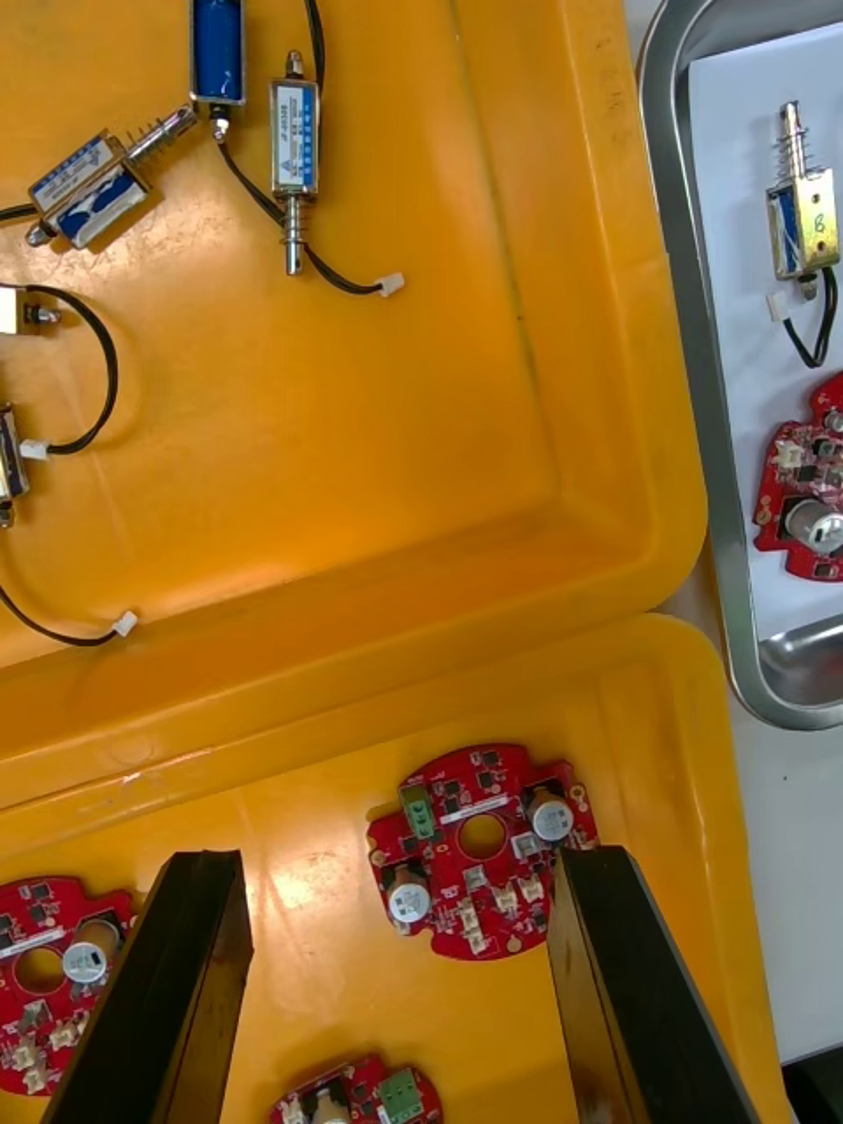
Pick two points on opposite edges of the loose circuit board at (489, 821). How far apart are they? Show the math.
Real span ≈ 8.3 cm
Opposite edges: (432, 930), (527, 752)
Span in pixels = √((527 − 432)² + (930 − 752)²) = 202 px
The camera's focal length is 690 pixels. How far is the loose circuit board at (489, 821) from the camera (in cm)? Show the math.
Distance from the camera = focal length × real span ÷ span in pixels = 690 × 8.3 ÷ 202 = 28.4 cm
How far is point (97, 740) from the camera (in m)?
0.19
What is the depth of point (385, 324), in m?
0.23
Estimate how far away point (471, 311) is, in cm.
23.3
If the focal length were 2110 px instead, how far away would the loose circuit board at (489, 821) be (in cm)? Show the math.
Distance from the camera = focal length × real span ÷ span in pixels = 2110 × 8.3 ÷ 202 = 86.7 cm
